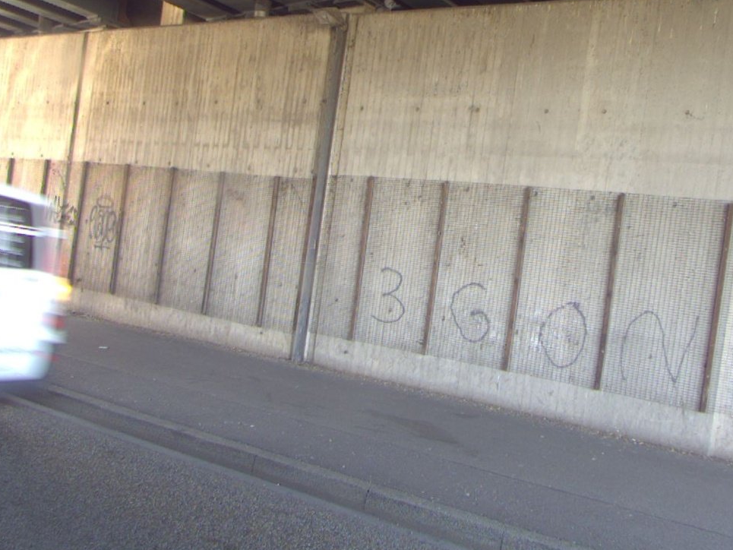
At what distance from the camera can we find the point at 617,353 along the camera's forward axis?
25.3ft

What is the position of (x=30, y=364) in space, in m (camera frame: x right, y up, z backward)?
(-2.38, -0.61, -5.43)

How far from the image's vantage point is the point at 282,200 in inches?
405

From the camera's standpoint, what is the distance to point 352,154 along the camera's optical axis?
971 cm

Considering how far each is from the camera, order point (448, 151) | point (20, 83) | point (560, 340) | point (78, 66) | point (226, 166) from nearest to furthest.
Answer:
1. point (560, 340)
2. point (448, 151)
3. point (226, 166)
4. point (78, 66)
5. point (20, 83)

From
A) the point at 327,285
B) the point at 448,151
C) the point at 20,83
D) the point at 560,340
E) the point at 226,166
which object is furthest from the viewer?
the point at 20,83

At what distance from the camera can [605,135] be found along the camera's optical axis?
794 centimetres

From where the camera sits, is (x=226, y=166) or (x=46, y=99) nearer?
(x=226, y=166)

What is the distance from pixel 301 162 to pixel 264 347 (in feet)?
8.14

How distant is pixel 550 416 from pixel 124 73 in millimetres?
8674

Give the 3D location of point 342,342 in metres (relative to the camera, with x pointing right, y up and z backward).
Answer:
(-0.29, -0.83, -9.62)

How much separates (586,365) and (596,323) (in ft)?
1.41

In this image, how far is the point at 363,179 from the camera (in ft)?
31.7

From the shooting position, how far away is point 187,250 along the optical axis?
11.3 metres

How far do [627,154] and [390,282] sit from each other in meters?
3.14

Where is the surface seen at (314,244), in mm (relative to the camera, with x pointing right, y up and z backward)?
(-680, 373, -9822)

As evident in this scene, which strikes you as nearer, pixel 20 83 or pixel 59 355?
pixel 59 355

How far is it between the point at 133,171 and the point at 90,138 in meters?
1.29

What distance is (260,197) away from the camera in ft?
34.6

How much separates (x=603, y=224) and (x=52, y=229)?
5.35 metres

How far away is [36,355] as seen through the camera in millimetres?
5471

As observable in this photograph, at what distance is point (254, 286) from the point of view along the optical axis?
1051 cm

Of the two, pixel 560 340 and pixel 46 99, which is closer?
pixel 560 340
